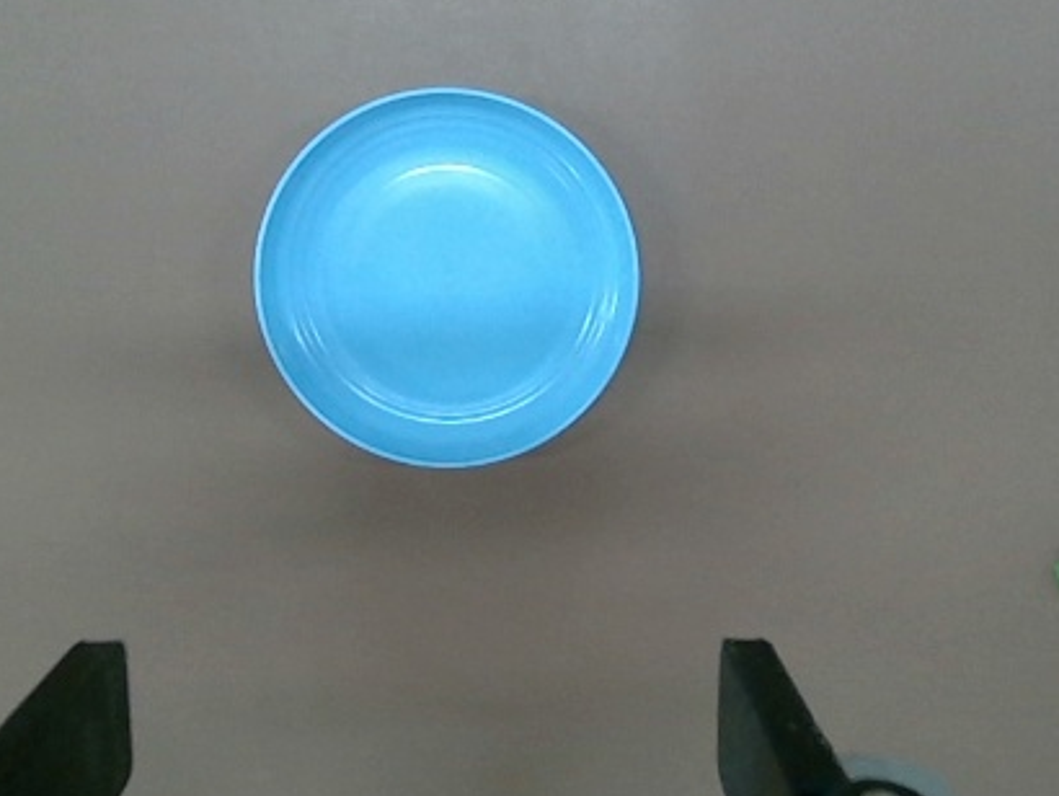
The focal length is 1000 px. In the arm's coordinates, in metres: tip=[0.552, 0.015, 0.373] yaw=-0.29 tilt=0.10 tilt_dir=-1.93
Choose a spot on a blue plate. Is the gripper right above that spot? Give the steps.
Blue plate: pixel (445, 264)
Where the gripper would land: (476, 268)
Gap right in the picture ≈ -0.016 m
Gap up in the picture ≈ 0.002 m
Picture right, in the arm's axes = (cos(yaw), sin(yaw)) = (cos(-0.29), sin(-0.29)) = (0.958, -0.286)
Picture up, in the arm's axes = (-sin(yaw), cos(yaw)) = (0.286, 0.958)
Move = gap right × picture right + gap up × picture up = -0.016 × (0.958, -0.286) + 0.002 × (0.286, 0.958) = (-0.015, 0.006) m
Goal = tip + move = (0.552, 0.015) + (-0.015, 0.006) = (0.537, 0.021) m
Distance to move = √((-0.015)² + 0.006²) = 0.016 m
Lined up (within 0.02 m)? 0.016 < 0.02, so yes
